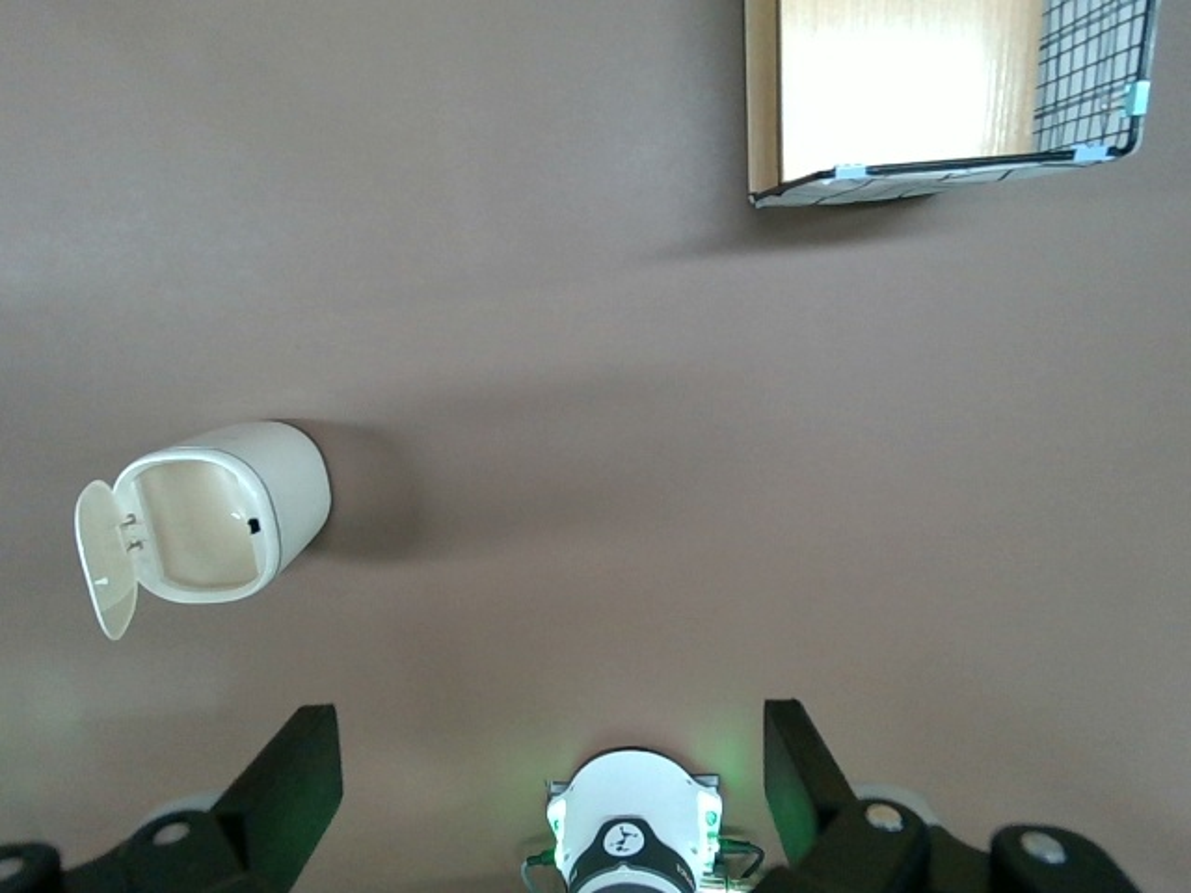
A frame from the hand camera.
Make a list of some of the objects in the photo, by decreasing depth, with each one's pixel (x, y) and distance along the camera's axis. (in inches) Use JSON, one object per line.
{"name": "white plastic trash bin", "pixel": [216, 516], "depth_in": 23.1}
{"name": "black wire basket", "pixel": [1095, 56], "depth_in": 15.1}

